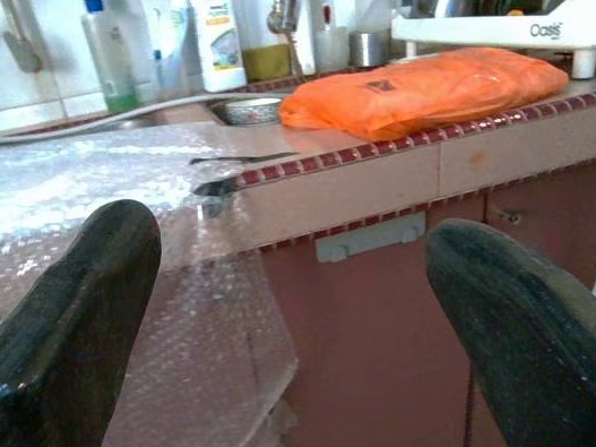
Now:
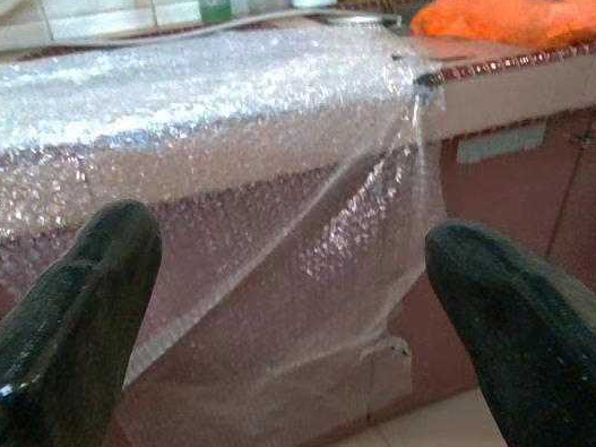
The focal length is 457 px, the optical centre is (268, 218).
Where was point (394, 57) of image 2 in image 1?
[193, 161]
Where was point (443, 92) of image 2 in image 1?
[241, 198]
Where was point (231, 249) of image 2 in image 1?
hidden
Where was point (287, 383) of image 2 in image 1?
out of view
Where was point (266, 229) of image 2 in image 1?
hidden
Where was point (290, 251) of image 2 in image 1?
hidden
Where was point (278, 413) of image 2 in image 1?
out of view
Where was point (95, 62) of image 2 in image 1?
out of view
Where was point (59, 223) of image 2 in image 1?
out of view
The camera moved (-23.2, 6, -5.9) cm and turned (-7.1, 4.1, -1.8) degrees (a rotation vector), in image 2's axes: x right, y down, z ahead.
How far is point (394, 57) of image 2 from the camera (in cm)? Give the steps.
In image 1: (193, 161)
Lens distortion: small
With the camera's turn undone = (193, 161) rotated by (7.1, -4.1, 1.8) degrees = (159, 98)
Shift in x = 159 − 394 = -235 px
Pixels from centre = 159 − 268 = -109 px
Depth = (focal length × move right − pixels from centre × move ahead) / shift = (457 × (-23.2) − (-109) × (-5.9)) / (-235) = (-10602.4 − 643.1) / (-235) = -11245.5 / (-235) = 47.9 cm
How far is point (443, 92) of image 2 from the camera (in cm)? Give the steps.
In image 1: (241, 198)
Lens distortion: small
With the camera's turn undone = (241, 198) rotated by (7.1, -4.1, 1.8) degrees = (209, 139)
Shift in x = 209 − 443 = -234 px
Pixels from centre = 209 − 268 = -59 px
Depth = (focal length × move right − pixels from centre × move ahead) / shift = (457 × (-23.2) − (-59) × (-5.9)) / (-234) = (-10602.4 − 348.1) / (-234) = -10950.5 / (-234) = 46.8 cm
